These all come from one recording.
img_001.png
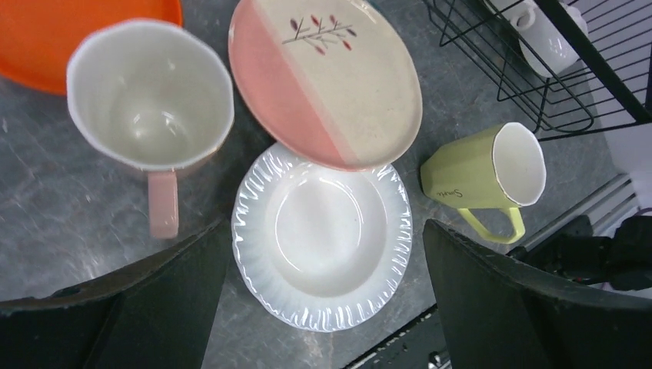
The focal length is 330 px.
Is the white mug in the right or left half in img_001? left
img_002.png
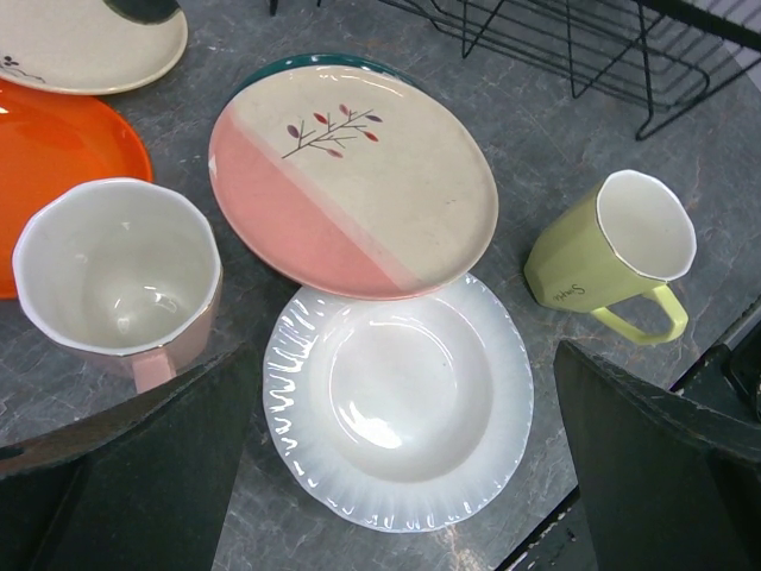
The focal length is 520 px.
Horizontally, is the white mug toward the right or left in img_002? left
